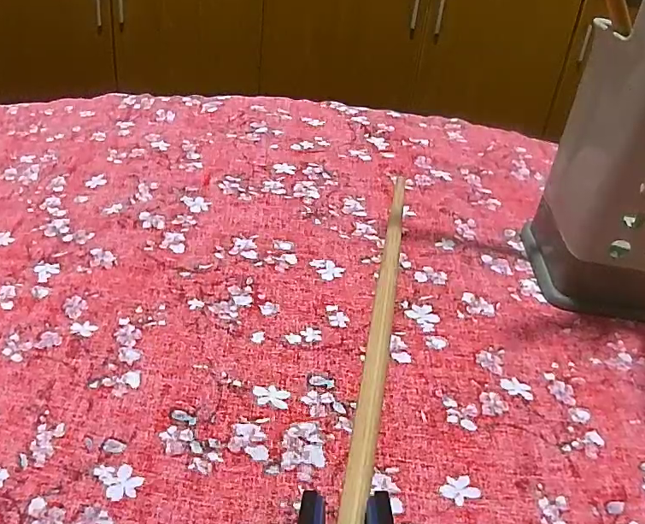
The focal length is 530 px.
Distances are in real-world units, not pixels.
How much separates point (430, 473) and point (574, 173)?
12.6cm

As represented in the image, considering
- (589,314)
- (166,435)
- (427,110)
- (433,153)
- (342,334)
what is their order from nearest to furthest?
(166,435), (342,334), (589,314), (433,153), (427,110)

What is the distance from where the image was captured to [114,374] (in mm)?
150

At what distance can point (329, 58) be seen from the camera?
4.064 feet

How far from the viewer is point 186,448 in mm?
132

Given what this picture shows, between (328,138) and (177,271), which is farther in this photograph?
(328,138)

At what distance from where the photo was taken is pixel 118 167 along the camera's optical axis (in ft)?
0.810

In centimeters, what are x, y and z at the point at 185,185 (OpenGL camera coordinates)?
(-6.2, 3.6, -23.5)

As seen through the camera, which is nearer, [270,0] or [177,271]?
[177,271]

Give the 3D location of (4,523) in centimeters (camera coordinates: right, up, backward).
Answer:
(-8.5, -6.3, -10.7)

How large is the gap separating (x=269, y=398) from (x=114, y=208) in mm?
123

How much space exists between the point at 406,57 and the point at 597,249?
1.171 metres

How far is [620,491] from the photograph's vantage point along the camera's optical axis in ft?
0.420

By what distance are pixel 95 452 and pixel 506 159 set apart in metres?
0.256

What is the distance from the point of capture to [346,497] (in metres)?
0.111

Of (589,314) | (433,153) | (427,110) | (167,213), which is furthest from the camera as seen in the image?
(427,110)

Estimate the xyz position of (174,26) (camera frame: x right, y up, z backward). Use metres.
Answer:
(-0.357, 0.594, -1.173)

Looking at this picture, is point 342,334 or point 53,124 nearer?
point 342,334

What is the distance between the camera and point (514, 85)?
1.257 m

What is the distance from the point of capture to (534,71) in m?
1.226

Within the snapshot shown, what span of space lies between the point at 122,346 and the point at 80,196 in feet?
0.336

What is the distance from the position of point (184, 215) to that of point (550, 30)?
1.262 metres

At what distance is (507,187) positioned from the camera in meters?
0.261
